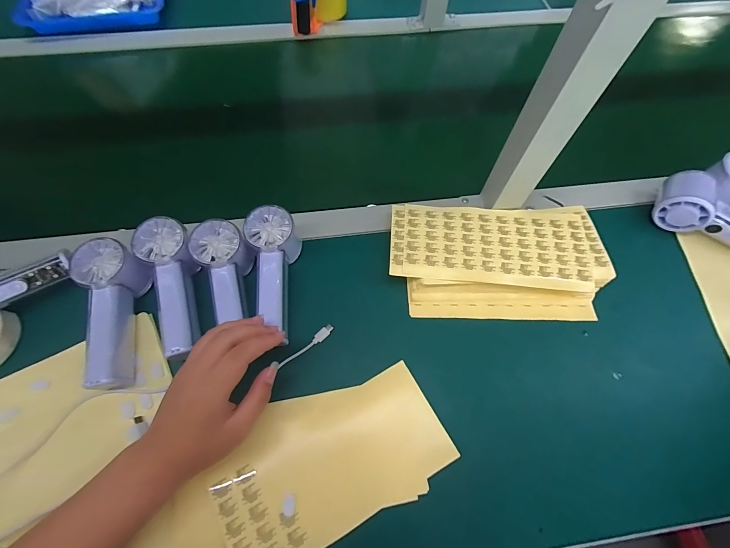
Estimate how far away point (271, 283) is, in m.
0.35
